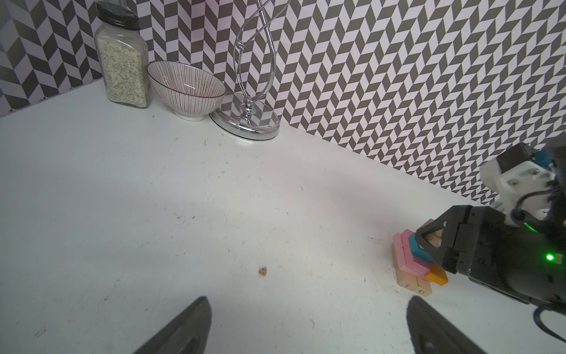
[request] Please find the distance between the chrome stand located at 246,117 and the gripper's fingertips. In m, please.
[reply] about 0.380 meters
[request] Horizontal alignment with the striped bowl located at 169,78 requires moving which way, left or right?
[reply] left
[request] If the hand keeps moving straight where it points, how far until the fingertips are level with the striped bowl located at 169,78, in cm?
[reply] about 34.3 centimeters
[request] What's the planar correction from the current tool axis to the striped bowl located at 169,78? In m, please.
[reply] 0.236 meters left / 0.100 meters up
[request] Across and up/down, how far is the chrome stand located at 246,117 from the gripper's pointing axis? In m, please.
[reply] 0.111 meters left / 0.035 meters up
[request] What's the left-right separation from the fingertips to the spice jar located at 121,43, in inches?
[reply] 9.7 inches left
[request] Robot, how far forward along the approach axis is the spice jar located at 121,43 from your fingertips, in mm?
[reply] about 267 millimeters
